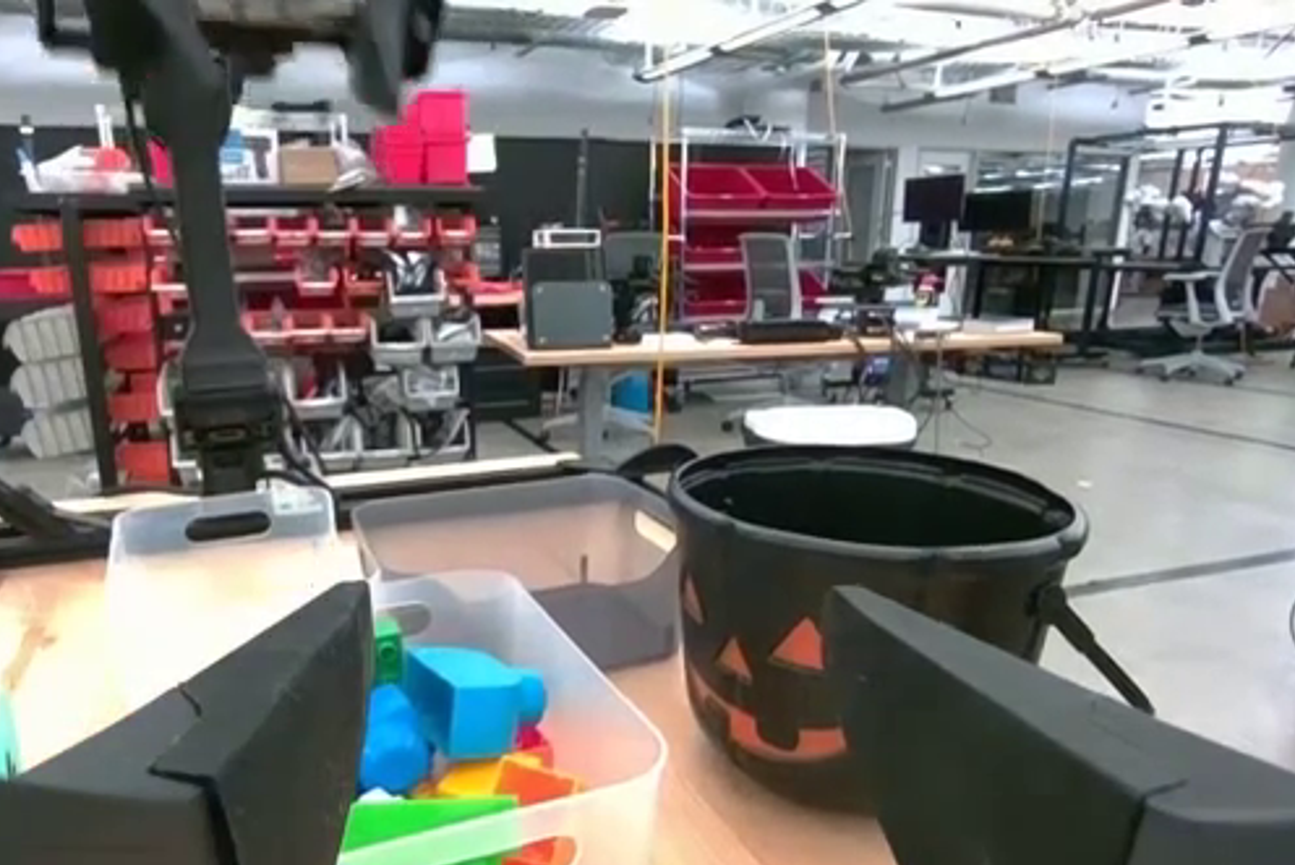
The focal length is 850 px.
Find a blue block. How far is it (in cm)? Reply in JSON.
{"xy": [479, 696], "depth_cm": 33.9}
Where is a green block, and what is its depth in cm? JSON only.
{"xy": [392, 636], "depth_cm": 37.4}
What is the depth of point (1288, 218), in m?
4.90
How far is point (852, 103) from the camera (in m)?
4.90
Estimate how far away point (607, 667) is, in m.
0.50
